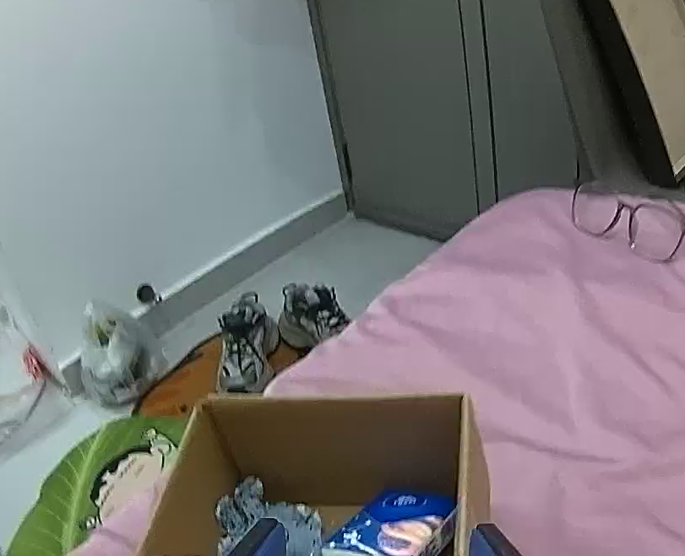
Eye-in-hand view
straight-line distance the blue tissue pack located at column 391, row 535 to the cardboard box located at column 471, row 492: 5.5 centimetres
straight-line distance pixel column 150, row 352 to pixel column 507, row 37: 98.7 centimetres
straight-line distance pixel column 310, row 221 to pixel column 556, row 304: 126.7 centimetres
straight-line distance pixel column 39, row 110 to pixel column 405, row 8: 81.7 centimetres
